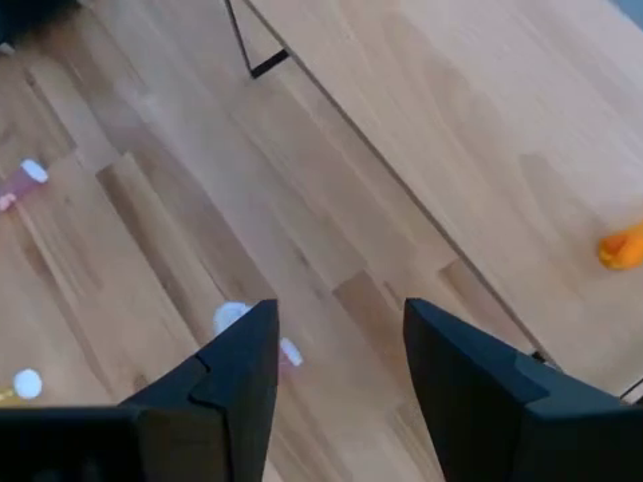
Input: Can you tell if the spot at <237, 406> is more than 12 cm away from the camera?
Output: no
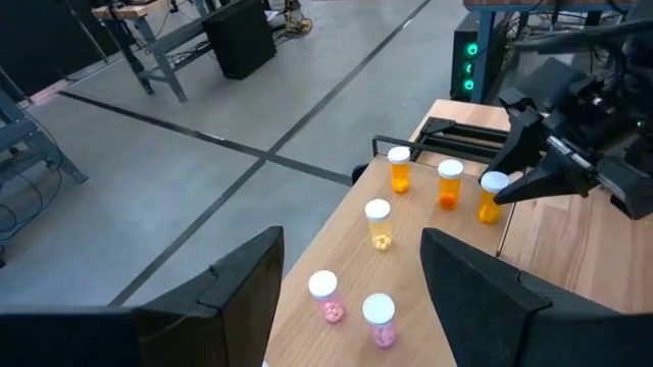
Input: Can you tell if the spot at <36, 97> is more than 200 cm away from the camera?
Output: yes
